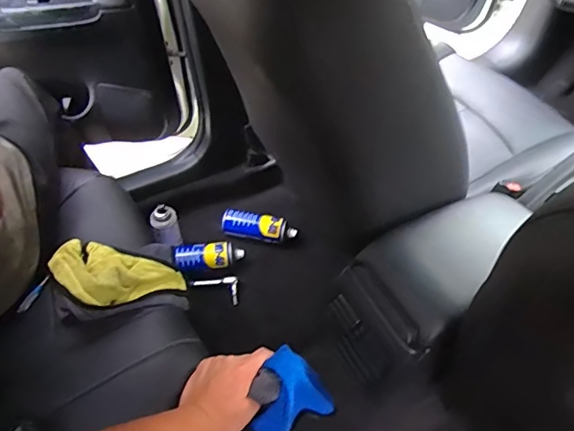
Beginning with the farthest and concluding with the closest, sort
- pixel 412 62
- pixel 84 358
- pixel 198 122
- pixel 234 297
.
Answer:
1. pixel 198 122
2. pixel 234 297
3. pixel 84 358
4. pixel 412 62

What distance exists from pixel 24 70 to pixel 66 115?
0.138m

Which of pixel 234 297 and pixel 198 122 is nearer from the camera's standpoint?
pixel 234 297

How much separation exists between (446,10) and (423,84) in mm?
1271

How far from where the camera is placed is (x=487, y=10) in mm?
1590

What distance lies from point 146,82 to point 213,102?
0.612ft

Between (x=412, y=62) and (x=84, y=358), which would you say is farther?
(x=84, y=358)

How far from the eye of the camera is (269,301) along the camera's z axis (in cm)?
109.2

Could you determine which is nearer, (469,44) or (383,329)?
(383,329)

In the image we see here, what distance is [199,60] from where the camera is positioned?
1.040 m

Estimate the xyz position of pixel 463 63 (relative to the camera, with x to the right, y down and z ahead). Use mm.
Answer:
(436, -378, 1156)

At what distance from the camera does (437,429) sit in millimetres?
879

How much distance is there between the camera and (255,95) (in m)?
1.016

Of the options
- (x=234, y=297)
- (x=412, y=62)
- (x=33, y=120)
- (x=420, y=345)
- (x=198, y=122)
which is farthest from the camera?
(x=198, y=122)

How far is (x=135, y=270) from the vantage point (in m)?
0.743

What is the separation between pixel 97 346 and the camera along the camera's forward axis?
2.303 ft

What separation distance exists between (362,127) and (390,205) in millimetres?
144

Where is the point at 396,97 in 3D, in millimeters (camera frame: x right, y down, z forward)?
(138, -148, 586)

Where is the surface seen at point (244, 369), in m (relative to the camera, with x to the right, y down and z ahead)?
(-0.056, 0.201, 0.609)

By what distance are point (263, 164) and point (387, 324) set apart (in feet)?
2.380

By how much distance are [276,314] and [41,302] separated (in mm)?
489

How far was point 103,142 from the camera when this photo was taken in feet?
3.897

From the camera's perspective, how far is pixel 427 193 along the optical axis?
71.5cm
